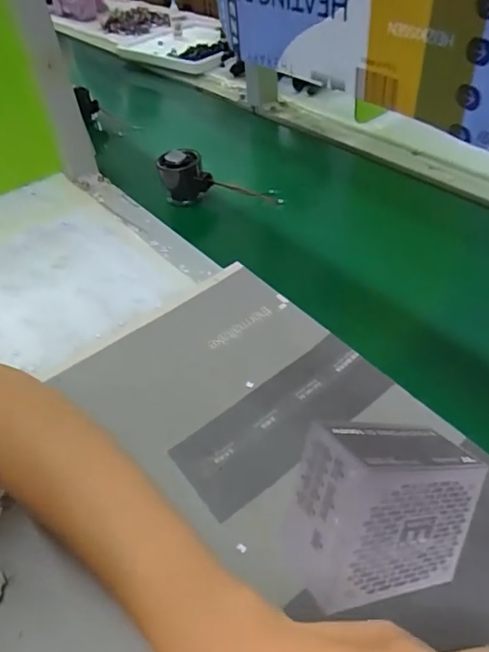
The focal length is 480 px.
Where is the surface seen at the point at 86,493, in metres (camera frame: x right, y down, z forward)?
(-0.086, 0.091, 0.261)

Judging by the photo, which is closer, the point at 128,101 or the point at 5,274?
the point at 5,274

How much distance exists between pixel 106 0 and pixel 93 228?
1.37 meters

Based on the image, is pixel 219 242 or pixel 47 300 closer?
pixel 47 300

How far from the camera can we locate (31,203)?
2.195ft

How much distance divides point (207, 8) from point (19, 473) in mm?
1362

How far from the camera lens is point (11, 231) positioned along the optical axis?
24.42 inches

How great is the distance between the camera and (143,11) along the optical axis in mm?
1357

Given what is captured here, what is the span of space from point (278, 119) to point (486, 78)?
0.72 meters

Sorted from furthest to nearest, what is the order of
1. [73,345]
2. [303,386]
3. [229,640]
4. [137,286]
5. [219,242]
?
[219,242] > [137,286] > [73,345] > [303,386] > [229,640]

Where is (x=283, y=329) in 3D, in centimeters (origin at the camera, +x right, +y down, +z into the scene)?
(3.6, 0.3, 44.4)

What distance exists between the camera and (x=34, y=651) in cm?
27.6

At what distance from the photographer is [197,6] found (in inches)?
53.38

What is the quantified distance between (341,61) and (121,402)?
35.8 cm

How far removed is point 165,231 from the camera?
595mm

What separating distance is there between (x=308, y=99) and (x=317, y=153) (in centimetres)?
10.8

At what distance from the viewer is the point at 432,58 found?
190 mm

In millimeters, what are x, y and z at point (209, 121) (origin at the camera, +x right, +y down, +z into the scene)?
(-74, -432, 1016)

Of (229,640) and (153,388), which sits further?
(153,388)

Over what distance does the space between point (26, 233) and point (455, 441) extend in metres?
0.54

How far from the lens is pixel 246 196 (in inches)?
24.29

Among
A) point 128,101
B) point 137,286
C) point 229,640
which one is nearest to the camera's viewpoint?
point 229,640

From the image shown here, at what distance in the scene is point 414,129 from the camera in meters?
0.67
